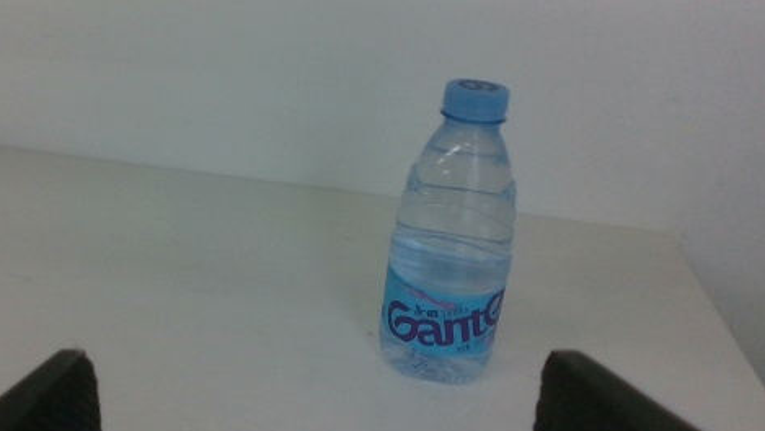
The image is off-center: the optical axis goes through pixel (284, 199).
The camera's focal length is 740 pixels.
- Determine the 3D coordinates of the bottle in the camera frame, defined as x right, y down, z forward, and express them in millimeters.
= (87, 9, 372)
